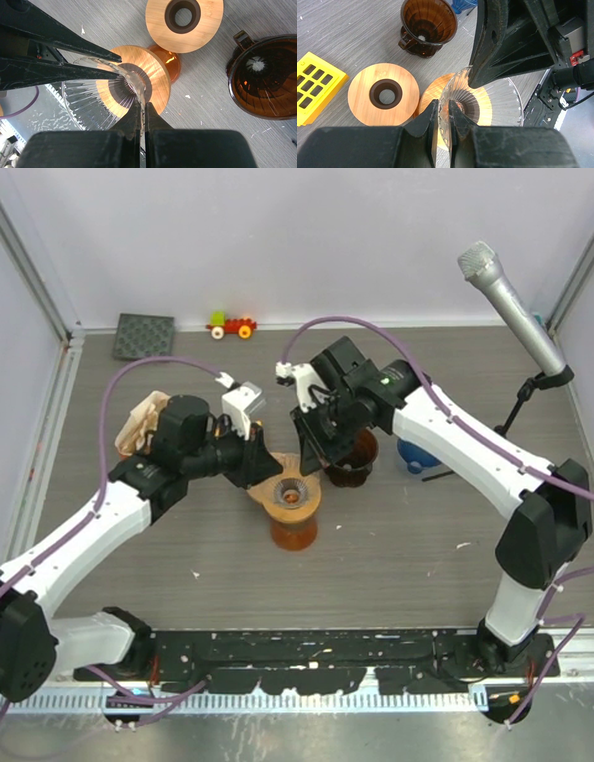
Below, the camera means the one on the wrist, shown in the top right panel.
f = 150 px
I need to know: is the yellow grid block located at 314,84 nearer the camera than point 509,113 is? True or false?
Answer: false
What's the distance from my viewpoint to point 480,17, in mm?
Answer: 109 millimetres from the camera.
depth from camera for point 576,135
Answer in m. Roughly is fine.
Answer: Roughly 0.46 metres from the viewpoint.
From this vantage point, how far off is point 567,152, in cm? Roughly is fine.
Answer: It's about 3 centimetres away.
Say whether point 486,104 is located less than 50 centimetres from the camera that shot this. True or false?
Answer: true
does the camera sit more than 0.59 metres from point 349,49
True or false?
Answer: false
